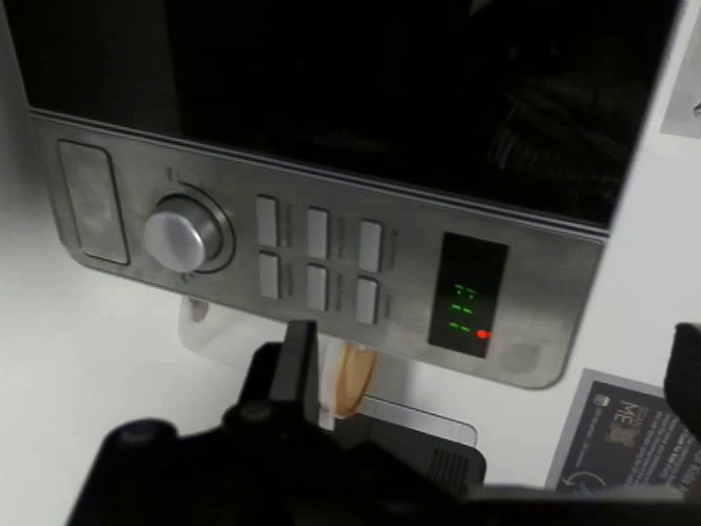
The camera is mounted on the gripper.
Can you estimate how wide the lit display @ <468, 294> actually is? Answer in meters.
0.023m
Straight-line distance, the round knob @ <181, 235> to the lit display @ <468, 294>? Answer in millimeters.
119mm
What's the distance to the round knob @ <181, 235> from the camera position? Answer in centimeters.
28.3cm
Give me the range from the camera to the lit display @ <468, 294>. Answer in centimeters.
26.0cm
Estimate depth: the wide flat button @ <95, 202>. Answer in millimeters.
305mm
